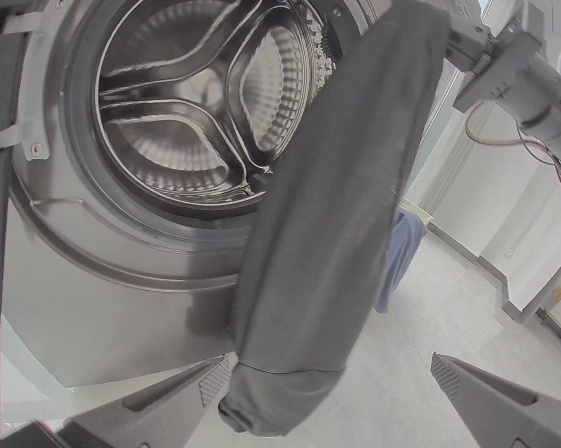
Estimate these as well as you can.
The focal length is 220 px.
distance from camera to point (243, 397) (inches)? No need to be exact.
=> about 9 in
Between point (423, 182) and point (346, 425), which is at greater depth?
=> point (423, 182)
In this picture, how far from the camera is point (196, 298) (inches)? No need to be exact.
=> about 11 in
